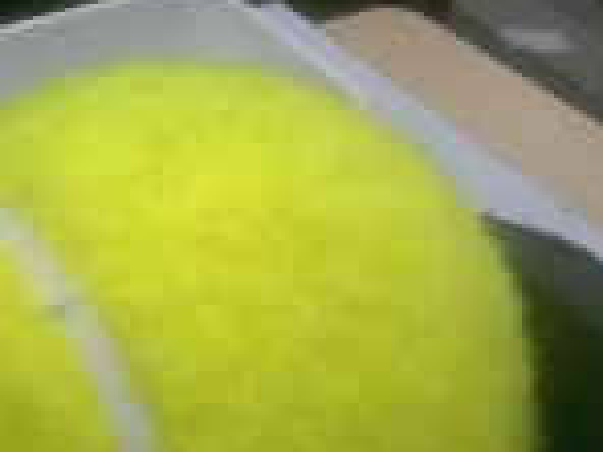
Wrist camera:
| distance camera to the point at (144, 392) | 6.4 cm |
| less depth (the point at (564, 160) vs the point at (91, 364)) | the point at (91, 364) |
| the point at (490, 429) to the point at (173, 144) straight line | 3.5 cm |
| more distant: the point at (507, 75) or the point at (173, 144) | the point at (507, 75) |
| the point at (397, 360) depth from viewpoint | 7.3 cm |
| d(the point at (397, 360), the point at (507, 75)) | 48.5 cm |
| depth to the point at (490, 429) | 7.8 cm |
